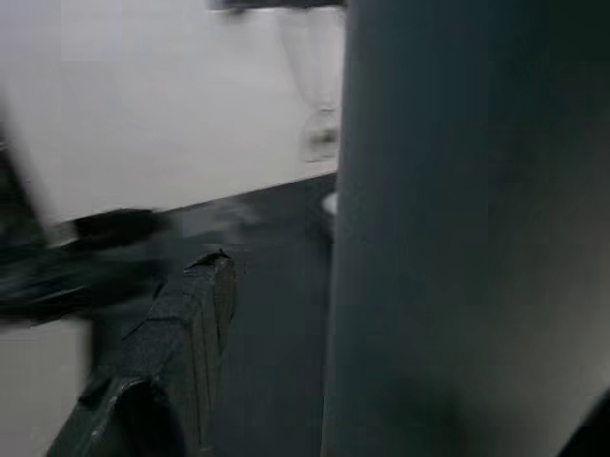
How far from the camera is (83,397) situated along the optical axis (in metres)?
0.062

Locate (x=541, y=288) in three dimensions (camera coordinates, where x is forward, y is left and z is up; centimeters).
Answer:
(5.4, -3.3, -0.9)

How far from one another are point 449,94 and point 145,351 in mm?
61

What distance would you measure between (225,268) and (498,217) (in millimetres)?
70

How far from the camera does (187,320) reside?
0.071 m

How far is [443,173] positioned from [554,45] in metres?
0.020

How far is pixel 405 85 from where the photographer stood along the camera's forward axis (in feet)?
0.177

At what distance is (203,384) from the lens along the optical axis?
72 millimetres

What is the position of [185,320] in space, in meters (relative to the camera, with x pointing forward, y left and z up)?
(0.071, 0.022, -0.018)

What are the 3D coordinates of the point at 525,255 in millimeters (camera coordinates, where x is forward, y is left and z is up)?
(53, -30, -4)

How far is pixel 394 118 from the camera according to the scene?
5.7cm

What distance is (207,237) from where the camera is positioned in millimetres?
424

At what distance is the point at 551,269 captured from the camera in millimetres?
53

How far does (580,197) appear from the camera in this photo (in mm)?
50

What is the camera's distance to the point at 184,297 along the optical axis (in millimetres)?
79

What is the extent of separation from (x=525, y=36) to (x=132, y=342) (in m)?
0.075

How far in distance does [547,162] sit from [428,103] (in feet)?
0.056

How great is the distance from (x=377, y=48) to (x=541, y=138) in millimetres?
26

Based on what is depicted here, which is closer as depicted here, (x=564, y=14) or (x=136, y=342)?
(x=564, y=14)
